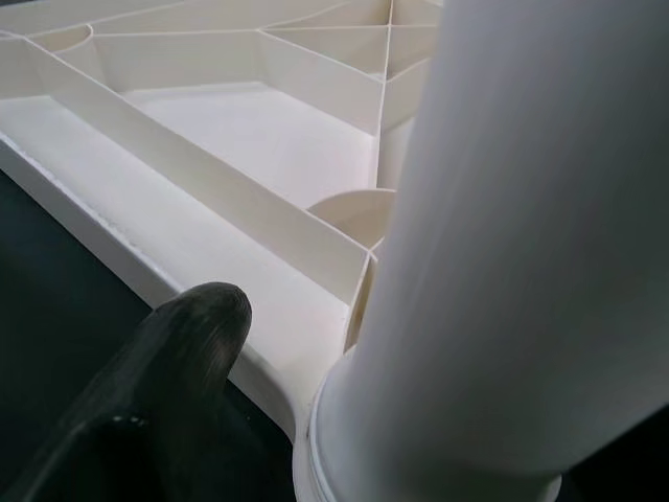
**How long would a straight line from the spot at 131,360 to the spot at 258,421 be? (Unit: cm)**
approximately 5.9 cm

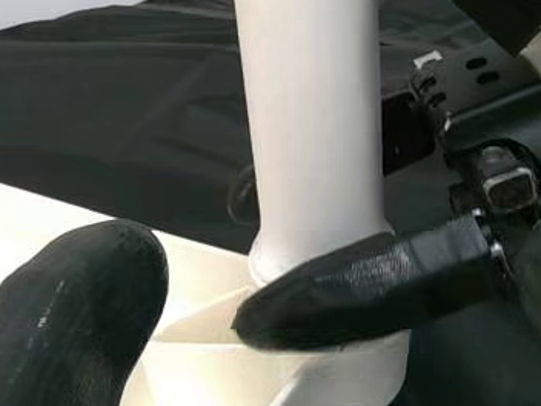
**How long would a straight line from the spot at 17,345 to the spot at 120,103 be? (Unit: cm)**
approximately 36.2 cm

